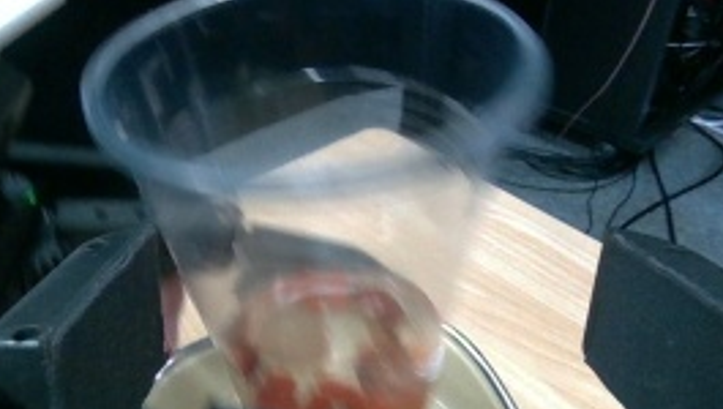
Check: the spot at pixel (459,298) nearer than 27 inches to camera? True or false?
true
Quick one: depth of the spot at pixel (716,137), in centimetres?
171.9 centimetres
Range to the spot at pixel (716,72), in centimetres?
166.1 centimetres
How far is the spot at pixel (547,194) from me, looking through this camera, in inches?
60.9 inches
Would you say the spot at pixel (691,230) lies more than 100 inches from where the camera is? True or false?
false
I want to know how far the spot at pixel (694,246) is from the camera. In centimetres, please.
137.6 centimetres
